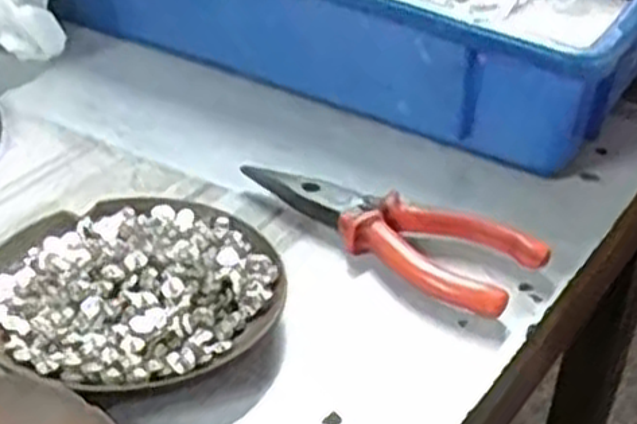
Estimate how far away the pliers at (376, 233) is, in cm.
42.6
